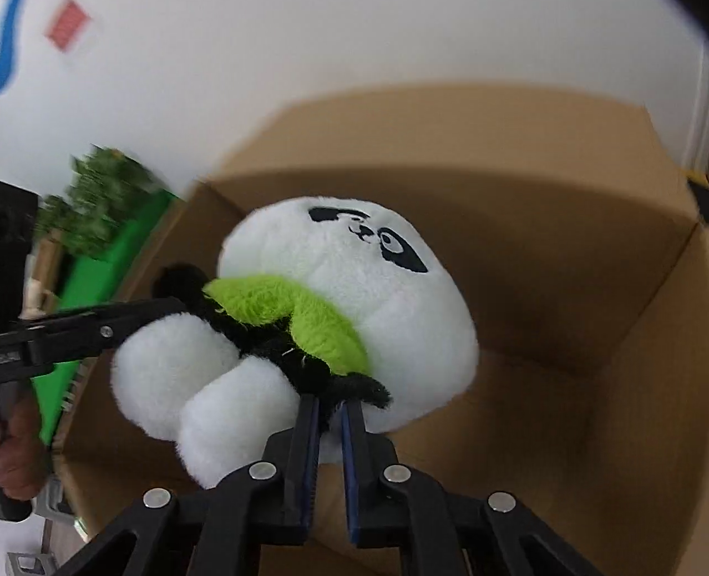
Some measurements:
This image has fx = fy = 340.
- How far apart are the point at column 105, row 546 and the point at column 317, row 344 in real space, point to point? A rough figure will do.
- about 0.10 meters
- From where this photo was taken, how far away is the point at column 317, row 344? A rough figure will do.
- about 0.12 meters
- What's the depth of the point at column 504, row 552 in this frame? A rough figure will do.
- about 0.05 meters
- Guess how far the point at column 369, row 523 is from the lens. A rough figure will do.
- about 0.06 meters
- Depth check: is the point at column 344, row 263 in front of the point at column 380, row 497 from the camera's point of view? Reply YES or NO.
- NO
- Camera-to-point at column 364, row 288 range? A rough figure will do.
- about 0.14 meters
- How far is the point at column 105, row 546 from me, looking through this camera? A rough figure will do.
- about 0.04 meters
